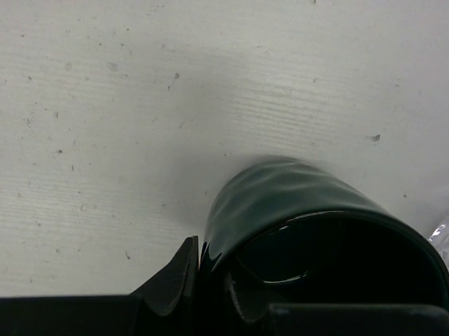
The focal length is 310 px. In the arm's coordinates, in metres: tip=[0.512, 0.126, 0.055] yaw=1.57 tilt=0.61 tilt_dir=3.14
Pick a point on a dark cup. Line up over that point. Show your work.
Dark cup: pixel (292, 232)
Spot straight below the gripper: (206, 233)
Error right in the picture ≈ 0.048 m
Error up in the picture ≈ -0.010 m
Picture right, in the arm's axes = (cos(yaw), sin(yaw)) = (cos(1.57), sin(1.57)) = (0.001, 1.000)
Picture up, in the arm's axes = (-sin(yaw), cos(yaw)) = (-1.000, 0.001)
Move = error right * picture right + error up * picture up = 0.048 * (0.001, 1.000) + (-0.010) * (-1.000, 0.001) = (0.010, 0.048) m
Goal = tip + move = (0.512, 0.126) + (0.010, 0.048) = (0.522, 0.174) m
Length of the move = sqrt(0.010^2 + 0.048^2) = 0.049 m
Lined up before the move (within 0.02 m)? 0.049 >= 0.02, so no
